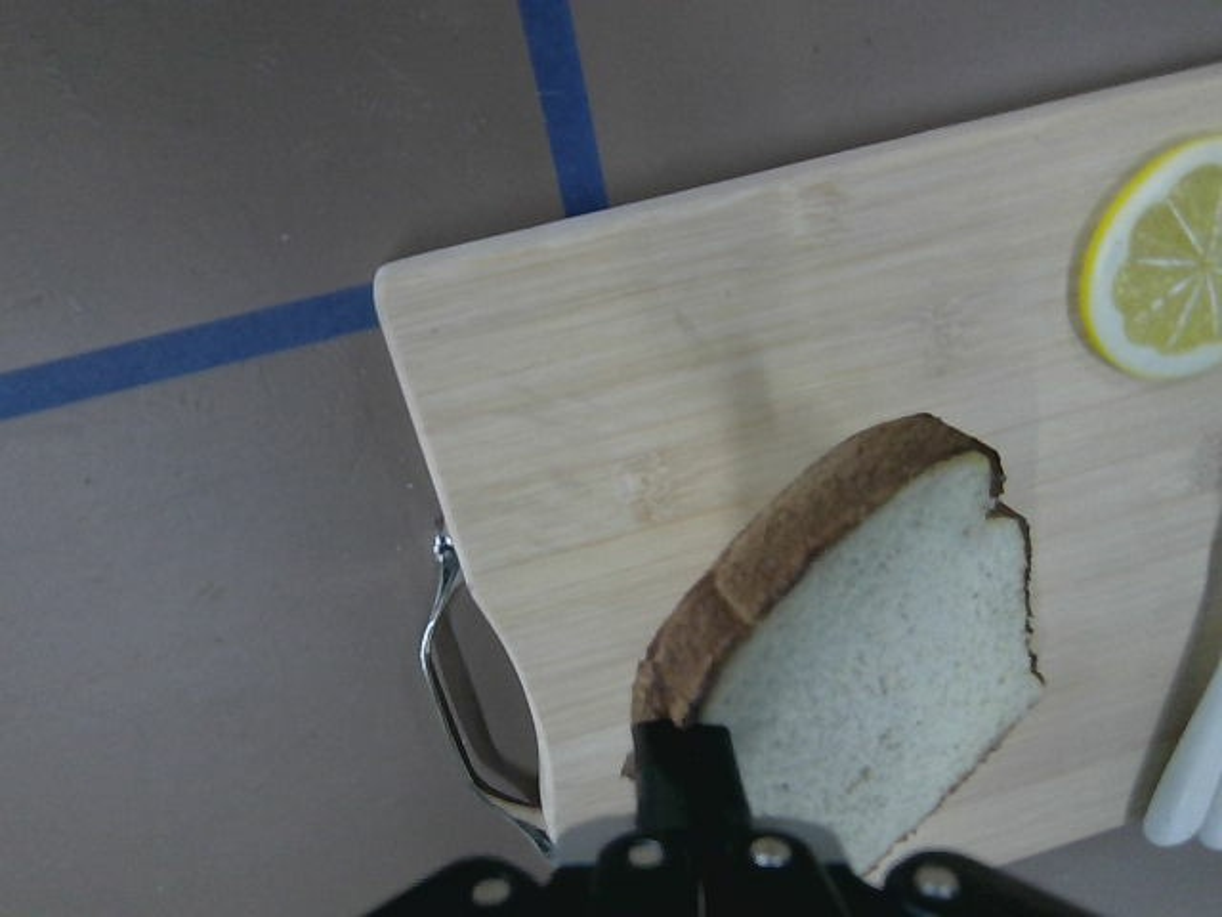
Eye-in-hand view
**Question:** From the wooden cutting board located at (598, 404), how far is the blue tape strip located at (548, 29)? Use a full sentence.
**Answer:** The estimated distance from the blue tape strip located at (548, 29) to the wooden cutting board located at (598, 404) is 7.7 cm.

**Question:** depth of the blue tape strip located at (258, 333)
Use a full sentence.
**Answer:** The blue tape strip located at (258, 333) is at a depth of 19.2 cm.

